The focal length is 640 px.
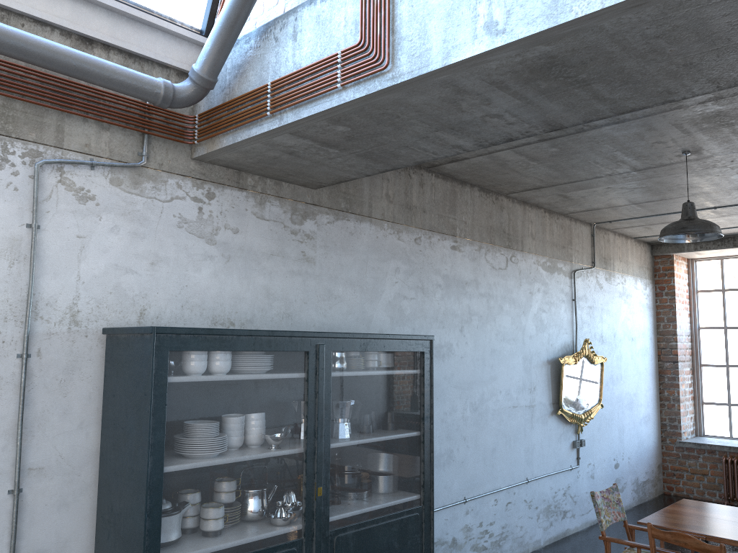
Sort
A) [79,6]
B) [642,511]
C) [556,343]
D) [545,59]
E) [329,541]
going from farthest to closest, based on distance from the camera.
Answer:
1. [642,511]
2. [556,343]
3. [329,541]
4. [79,6]
5. [545,59]

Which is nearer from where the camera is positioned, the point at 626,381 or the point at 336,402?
the point at 336,402

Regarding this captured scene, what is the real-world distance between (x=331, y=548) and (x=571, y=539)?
4.40m

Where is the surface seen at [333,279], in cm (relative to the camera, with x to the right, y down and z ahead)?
(-28, 2, 508)

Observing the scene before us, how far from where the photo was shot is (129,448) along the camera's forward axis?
132 inches

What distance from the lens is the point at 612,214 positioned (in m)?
8.09

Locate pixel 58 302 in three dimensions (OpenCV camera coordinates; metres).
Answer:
(-1.72, 0.14, 3.54)

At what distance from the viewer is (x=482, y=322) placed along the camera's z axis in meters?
6.57

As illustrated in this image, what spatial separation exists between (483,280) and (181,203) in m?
3.51

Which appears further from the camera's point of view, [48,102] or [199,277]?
[199,277]

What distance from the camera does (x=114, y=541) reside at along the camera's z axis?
338 cm

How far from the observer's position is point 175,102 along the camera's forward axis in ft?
12.6

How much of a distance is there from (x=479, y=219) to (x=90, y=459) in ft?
14.5

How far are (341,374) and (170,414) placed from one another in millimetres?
1269

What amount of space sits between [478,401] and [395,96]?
4.04 m

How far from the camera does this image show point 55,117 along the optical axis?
142 inches

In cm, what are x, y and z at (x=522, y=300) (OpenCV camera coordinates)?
(172, 27, 718)

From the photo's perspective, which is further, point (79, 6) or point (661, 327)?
point (661, 327)

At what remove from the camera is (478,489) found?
631 cm

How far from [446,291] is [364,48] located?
11.1 feet

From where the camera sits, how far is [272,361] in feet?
12.7

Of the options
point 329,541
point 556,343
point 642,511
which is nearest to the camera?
point 329,541

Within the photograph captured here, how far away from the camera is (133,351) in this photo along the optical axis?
135 inches
